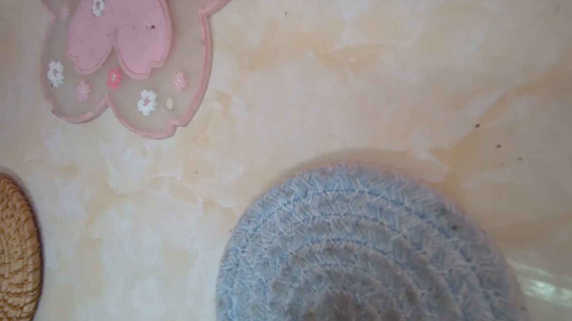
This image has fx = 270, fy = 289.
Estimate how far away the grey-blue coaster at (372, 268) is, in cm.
9.7
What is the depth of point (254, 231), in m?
0.112
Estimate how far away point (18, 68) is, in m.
0.173
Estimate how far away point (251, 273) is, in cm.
11.3
